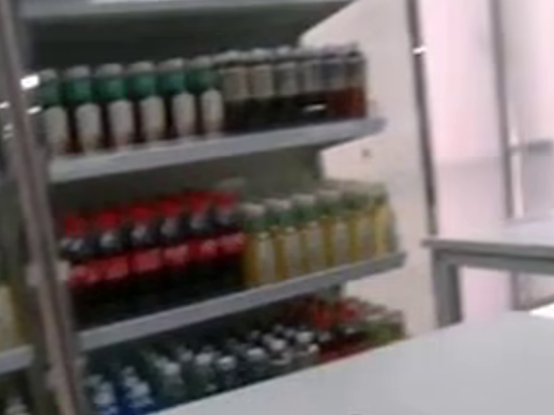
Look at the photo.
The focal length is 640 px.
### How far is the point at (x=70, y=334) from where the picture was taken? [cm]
Approx. 117.5 cm

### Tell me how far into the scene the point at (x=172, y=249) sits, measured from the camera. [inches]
Approx. 55.0 in

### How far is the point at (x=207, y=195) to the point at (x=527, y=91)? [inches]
Approx. 68.2 in

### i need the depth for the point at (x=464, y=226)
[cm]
Approx. 263.2 cm

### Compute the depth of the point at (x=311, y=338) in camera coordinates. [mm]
Approx. 1577 mm

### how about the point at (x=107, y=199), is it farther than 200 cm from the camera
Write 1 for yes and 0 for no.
0

